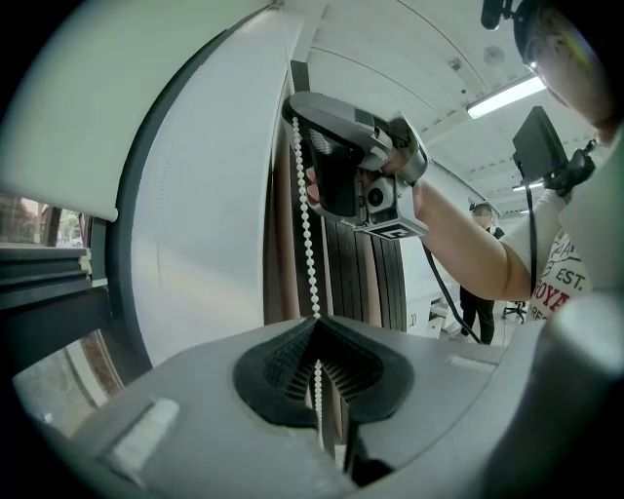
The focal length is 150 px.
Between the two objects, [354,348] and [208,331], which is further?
[208,331]

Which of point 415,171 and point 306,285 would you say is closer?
point 415,171

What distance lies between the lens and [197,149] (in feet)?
0.671

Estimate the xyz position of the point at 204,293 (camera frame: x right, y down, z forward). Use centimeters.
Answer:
(-18.2, 7.9, 20.7)

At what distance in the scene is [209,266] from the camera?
0.212 meters

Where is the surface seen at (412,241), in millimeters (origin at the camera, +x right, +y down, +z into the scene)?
(1205, -63, 1584)

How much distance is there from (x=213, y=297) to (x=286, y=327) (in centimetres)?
19.7

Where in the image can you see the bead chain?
(307, 233)

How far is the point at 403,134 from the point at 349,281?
1.273 ft

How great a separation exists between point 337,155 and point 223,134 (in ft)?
0.822

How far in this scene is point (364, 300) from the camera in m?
0.448

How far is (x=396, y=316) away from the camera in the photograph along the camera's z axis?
48.1 centimetres

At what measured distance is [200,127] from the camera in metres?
0.203

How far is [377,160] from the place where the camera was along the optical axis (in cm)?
12.7

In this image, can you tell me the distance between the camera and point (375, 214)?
0.146 metres

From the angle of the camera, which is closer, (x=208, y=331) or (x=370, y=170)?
(x=370, y=170)

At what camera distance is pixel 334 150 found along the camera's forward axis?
5.12 inches
